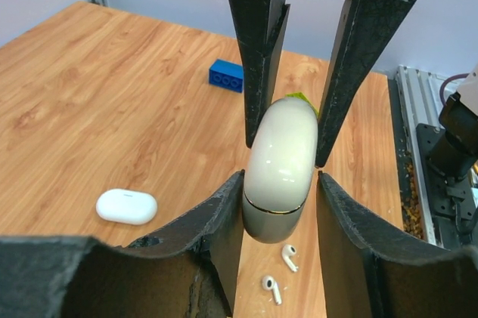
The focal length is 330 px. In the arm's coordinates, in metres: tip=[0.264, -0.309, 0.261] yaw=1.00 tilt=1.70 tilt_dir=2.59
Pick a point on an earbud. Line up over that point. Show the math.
Earbud: pixel (268, 284)
Going straight down, the gripper lands at: (281, 177)
Offset right in the image ≈ 0.019 m, after correcting for the viewing angle (in raw pixels, the point is left of the landing spot)
Offset up in the image ≈ 0.054 m, after correcting for the viewing angle (in raw pixels, the point is below the landing spot)
Image right, in the arm's axes = (cos(yaw), sin(yaw)) = (cos(1.00), sin(1.00)) = (0.540, 0.841)
Image up, in the arm's axes = (-sin(yaw), cos(yaw)) = (-0.841, 0.540)
Move = offset right * image right + offset up * image up = 0.019 * (0.540, 0.841) + 0.054 * (-0.841, 0.540) = (-0.035, 0.045) m
Target = tip + move = (0.264, -0.309) + (-0.035, 0.045) = (0.229, -0.264) m
Distance to move = sqrt((-0.035)^2 + 0.045^2) = 0.057 m
Lined up before moving (within 0.02 m)? 0.057 >= 0.02, so no
